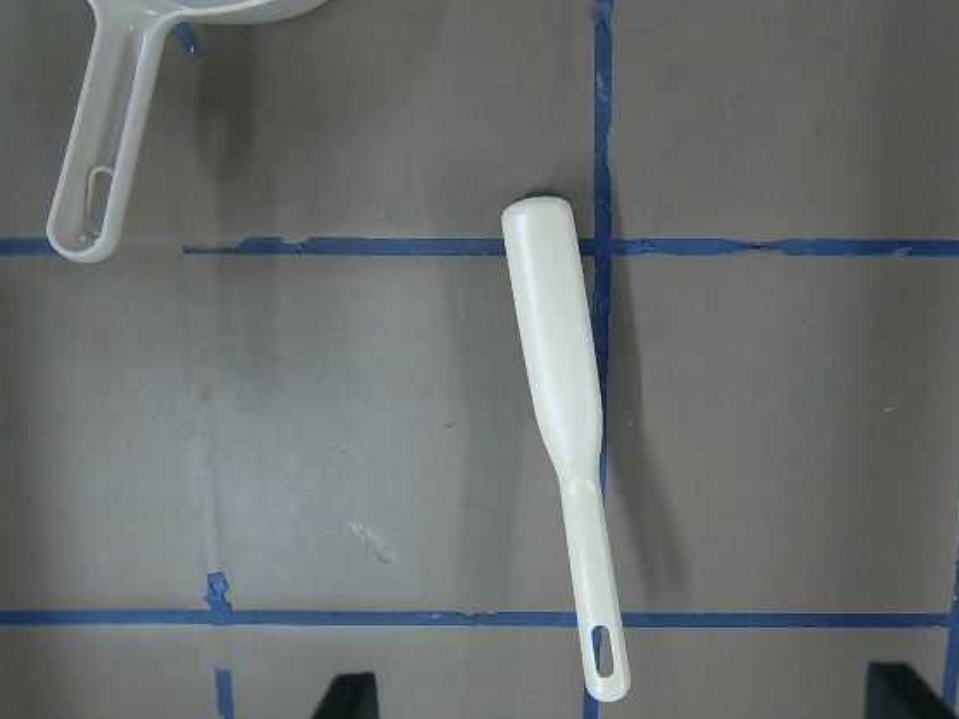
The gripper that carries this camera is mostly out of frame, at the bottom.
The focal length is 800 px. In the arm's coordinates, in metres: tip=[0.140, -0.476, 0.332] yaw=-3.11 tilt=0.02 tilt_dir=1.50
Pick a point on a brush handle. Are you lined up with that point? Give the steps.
Brush handle: at (539, 229)
Going straight down, the gripper lands at: (580, 430)
Offset right in the picture ≈ -0.019 m
Offset up in the picture ≈ 0.112 m
Picture right, in the arm's axes = (cos(yaw), sin(yaw)) = (cos(-3.11), sin(-3.11)) = (-1.000, -0.032)
Picture up, in the arm's axes = (-sin(yaw), cos(yaw)) = (0.032, -1.000)
Move = offset right · picture right + offset up · picture up = -0.019 · (-1.000, -0.032) + 0.112 · (0.032, -1.000) = (0.023, -0.111) m
Goal = tip + move = (0.140, -0.476) + (0.023, -0.111) = (0.163, -0.587) m
Distance to move = √(0.023² + (-0.111)²) = 0.113 m
Lined up (within 0.02 m)? 0.113 ≥ 0.02, so no
